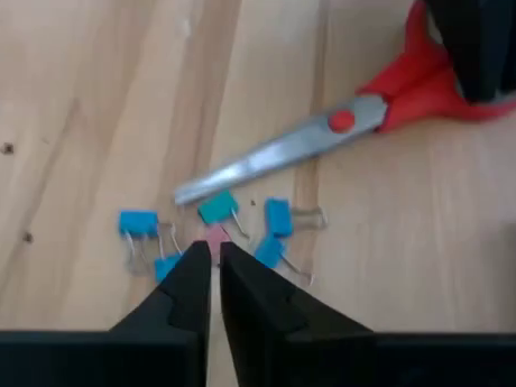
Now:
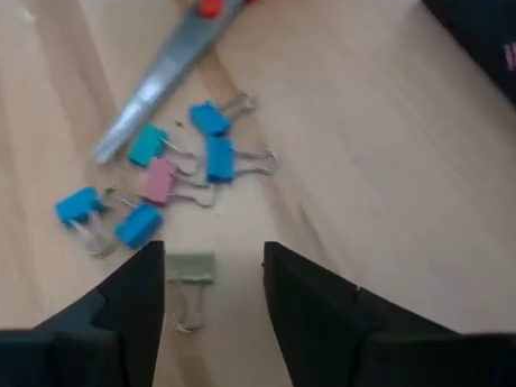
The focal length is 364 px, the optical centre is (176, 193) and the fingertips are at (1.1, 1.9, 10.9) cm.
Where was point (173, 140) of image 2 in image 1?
[240, 216]
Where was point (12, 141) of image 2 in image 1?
[116, 135]
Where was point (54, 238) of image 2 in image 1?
[108, 235]
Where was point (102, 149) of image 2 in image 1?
[183, 192]
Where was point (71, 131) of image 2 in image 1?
[164, 159]
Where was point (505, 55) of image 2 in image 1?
out of view
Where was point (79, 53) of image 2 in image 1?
[209, 92]
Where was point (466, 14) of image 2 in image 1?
out of view
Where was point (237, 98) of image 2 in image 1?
[312, 210]
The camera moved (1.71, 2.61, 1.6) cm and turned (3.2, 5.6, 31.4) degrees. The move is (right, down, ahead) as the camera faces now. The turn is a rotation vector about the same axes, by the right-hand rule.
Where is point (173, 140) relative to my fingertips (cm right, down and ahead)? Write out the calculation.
Same point in image 1: (240, 216)
Lens distortion: small
With the camera's turn undone = (240, 216) rotated by (-3.2, -5.6, -31.4) degrees = (214, 208)
Disparity in y = 208 - 140 = 68 px
Pixels from centre = 208 - 193 = 15 px
Depth = (focal length * move down - pixels from centre * move ahead) / disparity = (364 * 2.61 - 15 * 1.6) / 68 = (950.04 - 24) / 68 = 926.04 / 68 = 13.6 cm
Right of the camera = (x - centre x) * depth / focal length = (173 - 176) * 13.6 / 364 = -0.1 cm
Down from the camera = (y - centre y) * depth / focal length = (140 - 193) * 13.6 / 364 = -2.0 cm
Offset = (right, down, depth) - fingertips = (-0.1, -2.0, 13.6) - (1.1, 1.9, 10.9) = (-1.2, -3.9, 2.7) cm
Would the fingertips close on that exact spot? no
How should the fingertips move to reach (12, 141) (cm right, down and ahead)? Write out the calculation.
Same point in image 1: (116, 135)
Lens distortion: small
With the camera's turn undone = (116, 135) rotated by (-3.2, -5.6, -31.4) degrees = (64, 204)
Disparity in y = 204 - 141 = 63 px
Pixels from centre = 204 - 193 = 11 px
Depth = (focal length * move down - pixels from centre * move ahead) / disparity = (364 * 2.61 - 11 * 1.6) / 63 = (950.04 - 17.6) / 63 = 932.44 / 63 = 14.8 cm
Right of the camera = (x - centre x) * depth / focal length = (12 - 176) * 14.8 / 364 = -6.7 cm
Down from the camera = (y - centre y) * depth / focal length = (141 - 193) * 14.8 / 364 = -2.1 cm
Offset = (right, down, depth) - fingertips = (-6.7, -2.1, 14.8) - (1.1, 1.9, 10.9) = (-7.8, -4.0, 3.9) cm
Would the fingertips close on that exact spot? no
